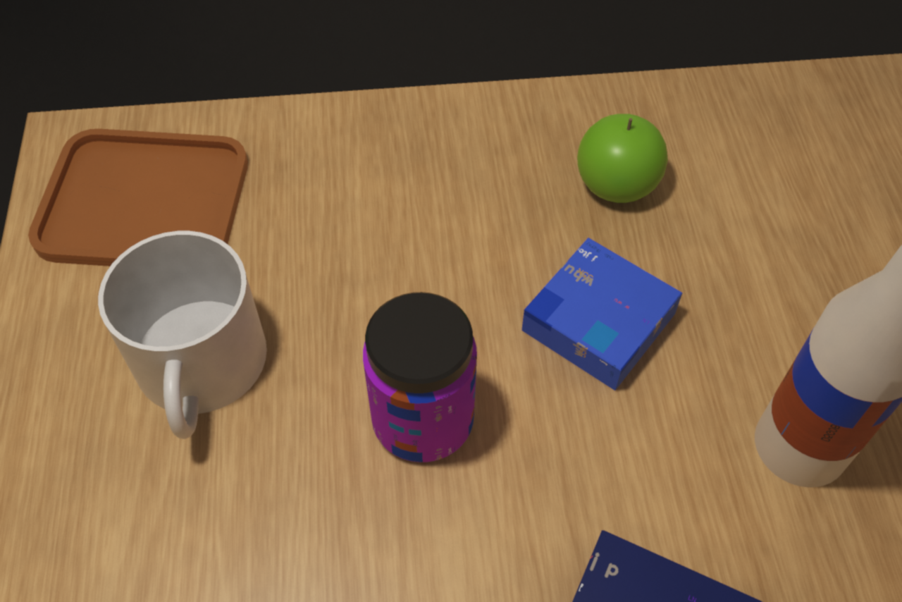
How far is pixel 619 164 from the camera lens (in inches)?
27.29

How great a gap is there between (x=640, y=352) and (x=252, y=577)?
0.953ft

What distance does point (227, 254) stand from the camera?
617 millimetres

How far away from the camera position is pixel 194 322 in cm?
67.3

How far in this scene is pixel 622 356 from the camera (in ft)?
2.07

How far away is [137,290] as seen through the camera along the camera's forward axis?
0.64m

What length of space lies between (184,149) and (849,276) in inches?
20.44

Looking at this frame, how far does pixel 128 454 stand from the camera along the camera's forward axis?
621mm

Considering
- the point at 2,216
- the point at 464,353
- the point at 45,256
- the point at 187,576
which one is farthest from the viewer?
the point at 2,216

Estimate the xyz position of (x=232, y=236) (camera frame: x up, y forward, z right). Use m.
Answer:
(0.048, 0.721, -0.164)

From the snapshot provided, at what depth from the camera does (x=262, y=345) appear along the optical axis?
0.65 metres

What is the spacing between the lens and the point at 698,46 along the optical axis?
211.2cm

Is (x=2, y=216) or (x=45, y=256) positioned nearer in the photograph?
(x=45, y=256)

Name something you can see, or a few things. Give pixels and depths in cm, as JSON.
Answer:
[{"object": "tray", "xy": [135, 192], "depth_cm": 74.0}, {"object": "jar", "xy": [421, 376], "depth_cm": 53.3}]

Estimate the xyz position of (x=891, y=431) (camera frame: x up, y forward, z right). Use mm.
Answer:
(-86, 632, 290)

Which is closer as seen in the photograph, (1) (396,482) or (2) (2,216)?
(1) (396,482)

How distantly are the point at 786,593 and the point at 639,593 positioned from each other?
0.10 meters

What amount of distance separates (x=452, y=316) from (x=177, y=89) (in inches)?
65.02
